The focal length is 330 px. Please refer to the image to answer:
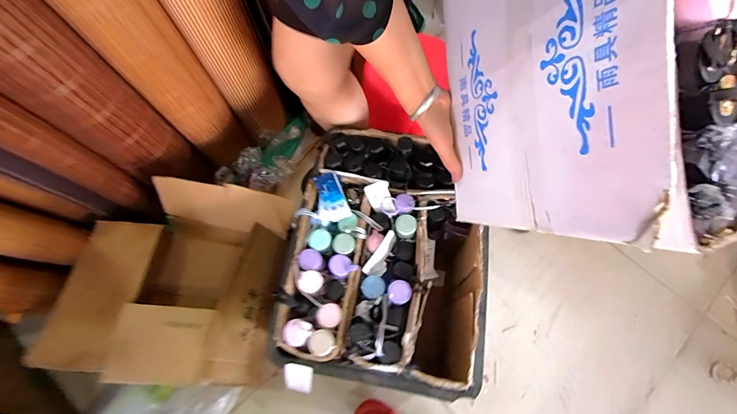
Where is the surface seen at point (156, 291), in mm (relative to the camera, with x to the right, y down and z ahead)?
(-504, 202, 782)

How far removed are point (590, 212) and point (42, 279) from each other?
96.5cm

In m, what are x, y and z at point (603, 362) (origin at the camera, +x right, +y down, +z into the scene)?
(0.555, 0.366, 0.774)

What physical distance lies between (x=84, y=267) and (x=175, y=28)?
1.692 ft

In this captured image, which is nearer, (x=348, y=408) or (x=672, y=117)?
(x=672, y=117)

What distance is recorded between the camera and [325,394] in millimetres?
760

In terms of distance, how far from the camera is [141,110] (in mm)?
661

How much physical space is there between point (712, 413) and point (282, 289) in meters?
0.961

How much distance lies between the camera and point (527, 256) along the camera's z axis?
2.862ft

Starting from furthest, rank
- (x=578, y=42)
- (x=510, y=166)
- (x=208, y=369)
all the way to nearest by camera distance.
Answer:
(x=208, y=369) > (x=510, y=166) > (x=578, y=42)

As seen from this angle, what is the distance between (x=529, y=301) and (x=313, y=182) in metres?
0.619

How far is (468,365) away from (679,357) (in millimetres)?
645

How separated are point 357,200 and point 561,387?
63.7cm

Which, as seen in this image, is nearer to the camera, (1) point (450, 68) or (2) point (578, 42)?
(2) point (578, 42)

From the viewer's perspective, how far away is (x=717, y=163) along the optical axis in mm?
253

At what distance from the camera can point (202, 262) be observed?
0.847m

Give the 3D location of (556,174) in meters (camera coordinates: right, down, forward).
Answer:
(0.178, -0.031, 0.311)

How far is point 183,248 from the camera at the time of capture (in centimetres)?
82.2

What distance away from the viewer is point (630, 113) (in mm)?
233

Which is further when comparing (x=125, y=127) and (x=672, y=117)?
(x=125, y=127)

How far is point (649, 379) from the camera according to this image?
2.471 ft

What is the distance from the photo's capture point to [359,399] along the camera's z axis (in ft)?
2.439

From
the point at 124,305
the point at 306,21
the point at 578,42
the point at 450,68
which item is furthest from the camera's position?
the point at 124,305
